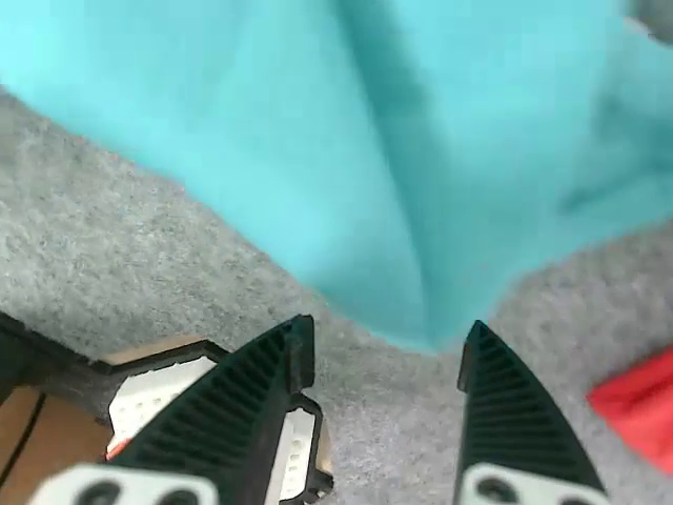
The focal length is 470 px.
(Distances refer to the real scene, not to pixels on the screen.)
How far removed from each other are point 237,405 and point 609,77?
0.144 meters

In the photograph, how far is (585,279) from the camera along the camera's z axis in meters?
0.188

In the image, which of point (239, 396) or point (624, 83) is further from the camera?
point (624, 83)

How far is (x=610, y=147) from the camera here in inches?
6.27

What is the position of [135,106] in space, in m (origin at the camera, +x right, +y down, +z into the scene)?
(-0.070, -0.048, 0.157)

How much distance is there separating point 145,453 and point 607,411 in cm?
20.2

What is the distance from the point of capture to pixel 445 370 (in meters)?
0.221

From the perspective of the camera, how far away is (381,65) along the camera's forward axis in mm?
150

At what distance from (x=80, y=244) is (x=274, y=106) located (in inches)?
4.26

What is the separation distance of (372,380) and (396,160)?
4.47 inches

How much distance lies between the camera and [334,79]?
0.494 feet

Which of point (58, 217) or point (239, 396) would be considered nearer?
point (239, 396)

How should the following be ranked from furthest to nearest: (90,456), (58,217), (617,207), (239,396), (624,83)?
1. (90,456)
2. (58,217)
3. (617,207)
4. (624,83)
5. (239,396)

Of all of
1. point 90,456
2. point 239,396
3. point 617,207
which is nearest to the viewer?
point 239,396

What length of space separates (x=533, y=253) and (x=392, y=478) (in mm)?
162

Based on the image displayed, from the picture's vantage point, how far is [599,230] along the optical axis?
0.574 ft

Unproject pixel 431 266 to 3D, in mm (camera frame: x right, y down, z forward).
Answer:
(32, 5, 181)

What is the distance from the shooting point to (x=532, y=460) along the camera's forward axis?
80 mm

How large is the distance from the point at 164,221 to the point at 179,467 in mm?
128

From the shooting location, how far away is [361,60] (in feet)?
0.488

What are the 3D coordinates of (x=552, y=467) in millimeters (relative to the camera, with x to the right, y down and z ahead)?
(34, 35, 78)

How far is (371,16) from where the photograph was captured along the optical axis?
142 millimetres
